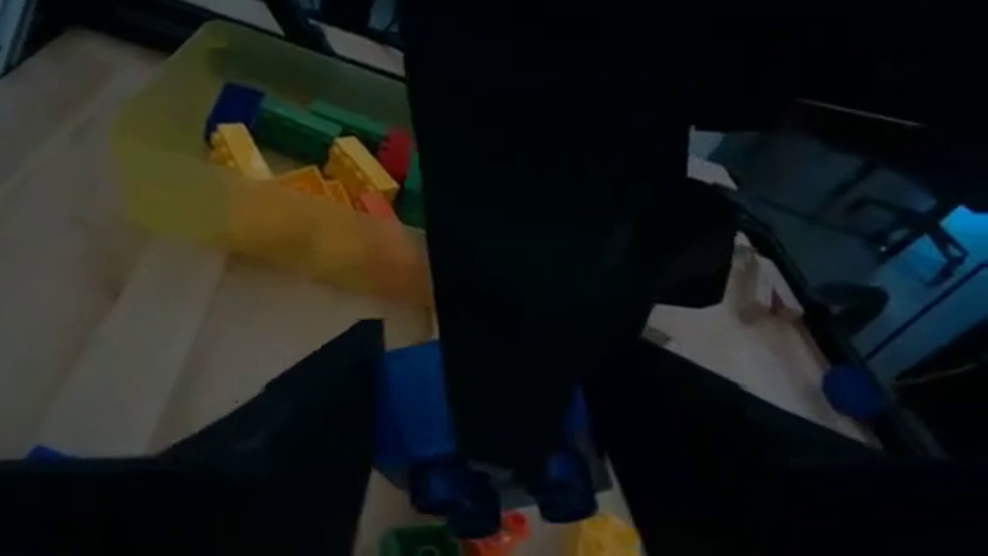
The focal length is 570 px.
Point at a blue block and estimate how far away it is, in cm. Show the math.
Location: (237, 105)
Endpoints: (211, 109), (253, 121)
Size in the image = √((253 - 211)² + (121 - 109)²) = 44 px
True size ≈ 3.2 cm
Distance = focal length · true size / size in the image = 570 · 3.2 / 44 = 41.5 cm
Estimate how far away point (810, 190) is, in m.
3.221
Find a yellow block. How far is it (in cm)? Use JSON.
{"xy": [353, 165], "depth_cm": 42.4}
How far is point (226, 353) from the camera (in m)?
0.308
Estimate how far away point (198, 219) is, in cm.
34.6
